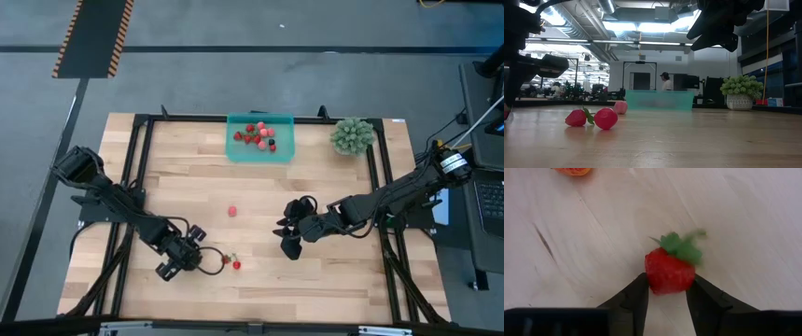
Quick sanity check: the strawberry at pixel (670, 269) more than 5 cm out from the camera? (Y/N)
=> Y
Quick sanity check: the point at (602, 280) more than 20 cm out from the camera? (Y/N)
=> N
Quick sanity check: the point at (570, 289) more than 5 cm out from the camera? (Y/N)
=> Y
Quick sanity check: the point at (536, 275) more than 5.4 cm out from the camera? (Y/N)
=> Y
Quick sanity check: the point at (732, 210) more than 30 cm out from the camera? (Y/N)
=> N
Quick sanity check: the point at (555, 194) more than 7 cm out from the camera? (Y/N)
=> Y
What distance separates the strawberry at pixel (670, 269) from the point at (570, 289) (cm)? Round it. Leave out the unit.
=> 8
